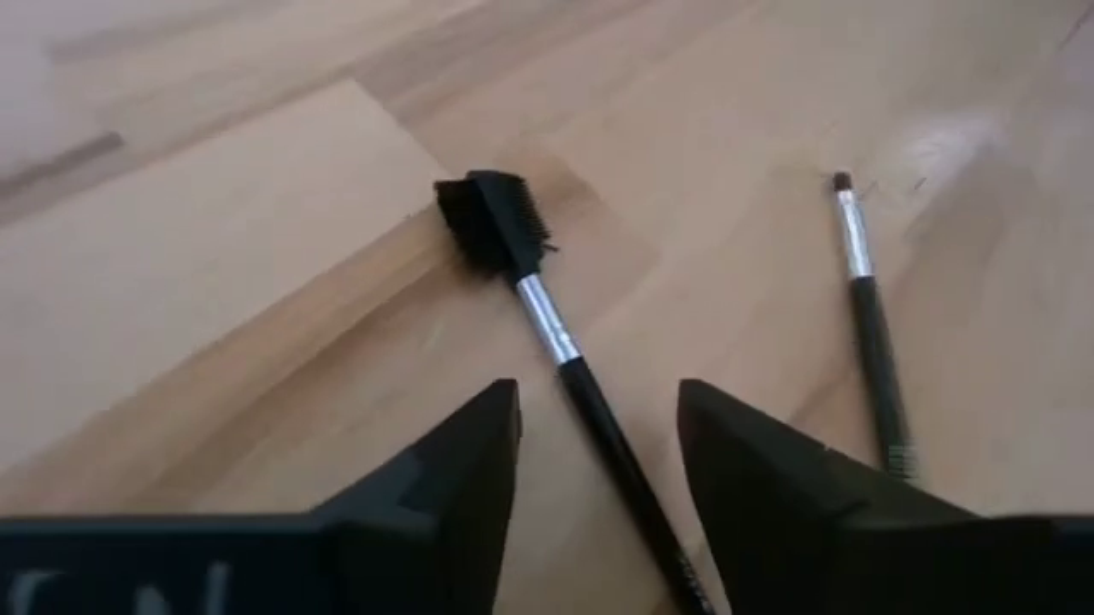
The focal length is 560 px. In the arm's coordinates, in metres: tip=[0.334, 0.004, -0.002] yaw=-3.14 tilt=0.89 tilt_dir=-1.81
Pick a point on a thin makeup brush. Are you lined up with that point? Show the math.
Thin makeup brush: pixel (488, 205)
Going straight down, the gripper lands at: (599, 412)
Error right in the image: about -0.027 m
Error up in the image: about 0.041 m
Image right, in the arm's axes = (cos(yaw), sin(yaw)) = (cos(-3.14), sin(-3.14)) = (-1.000, -0.002)
Image up, in the arm's axes = (-sin(yaw), cos(yaw)) = (0.002, -1.000)
Move = error right * image right + error up * image up = -0.027 * (-1.000, -0.002) + 0.041 * (0.002, -1.000) = (0.027, -0.041) m
New position = tip + move = (0.334, 0.004) + (0.027, -0.041) = (0.361, -0.037) m
Length of the move = sqrt(0.027^2 + (-0.041)^2) = 0.049 m
Lined up (within 0.02 m)? 0.049 >= 0.02, so no
